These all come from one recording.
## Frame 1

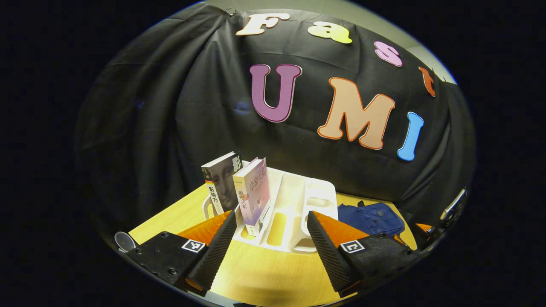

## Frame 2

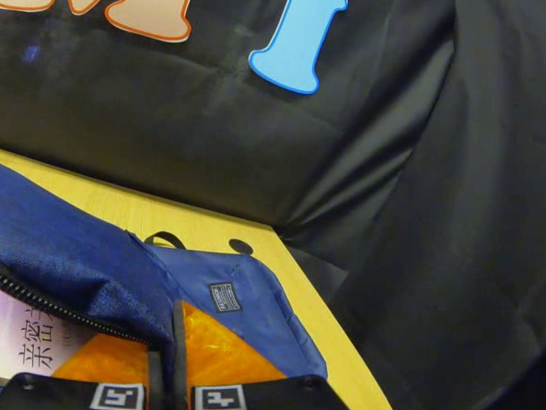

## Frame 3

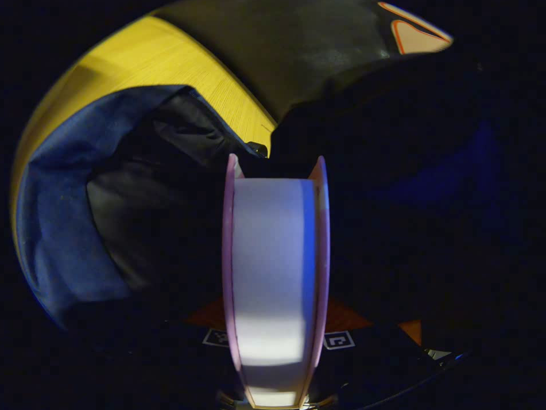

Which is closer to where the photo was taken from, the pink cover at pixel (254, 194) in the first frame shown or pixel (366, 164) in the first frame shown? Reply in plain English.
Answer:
The closer one is the pink cover at pixel (254, 194) in the first frame shown.
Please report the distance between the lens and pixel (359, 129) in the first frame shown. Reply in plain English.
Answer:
0.483 metres.
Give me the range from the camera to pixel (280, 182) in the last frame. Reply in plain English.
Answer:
It's about 0.068 metres away.
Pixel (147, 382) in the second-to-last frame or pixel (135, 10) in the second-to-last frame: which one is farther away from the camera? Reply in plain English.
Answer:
Probably pixel (135, 10) in the second-to-last frame.
